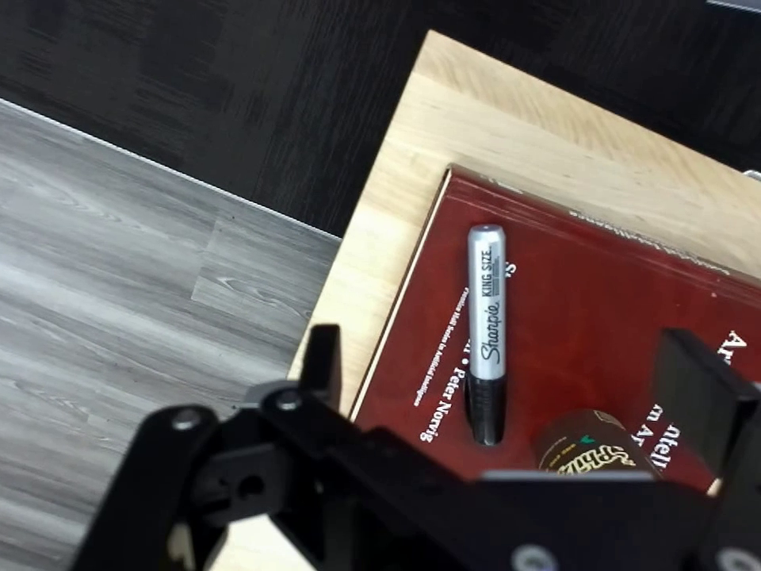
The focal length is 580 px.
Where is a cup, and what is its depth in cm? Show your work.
Position in the image: (581, 450)
Edges: (538, 441), (636, 442)
Size in pixels = √((636 - 538)² + (442 - 441)²) = 98 px
Physical size ≈ 5.7 cm
Distance from the camera = focal length · physical size / size in pixels = 580 · 5.7 / 98 = 33.7 cm
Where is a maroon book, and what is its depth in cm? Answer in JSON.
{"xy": [585, 301], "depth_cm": 34.9}
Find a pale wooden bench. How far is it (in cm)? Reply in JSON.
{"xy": [537, 118], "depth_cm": 35.1}
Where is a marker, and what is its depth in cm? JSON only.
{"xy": [487, 305], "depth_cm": 33.1}
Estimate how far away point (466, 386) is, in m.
0.364
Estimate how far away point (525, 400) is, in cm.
37.3
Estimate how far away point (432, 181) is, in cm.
36.5
